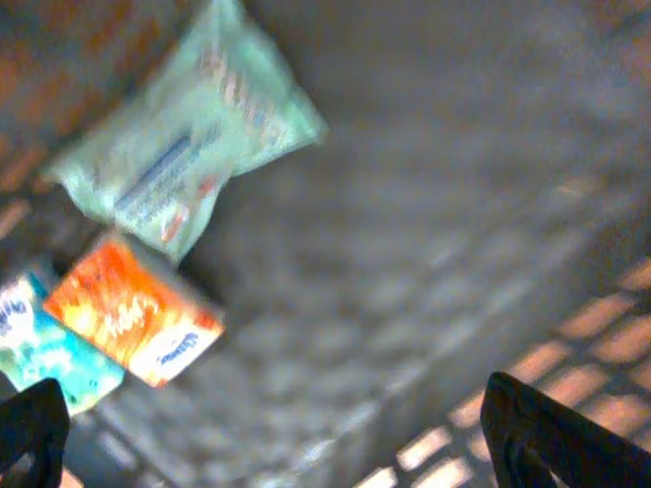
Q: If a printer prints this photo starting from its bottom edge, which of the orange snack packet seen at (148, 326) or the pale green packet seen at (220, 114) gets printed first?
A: the orange snack packet
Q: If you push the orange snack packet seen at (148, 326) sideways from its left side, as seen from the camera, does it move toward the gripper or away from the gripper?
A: toward the gripper
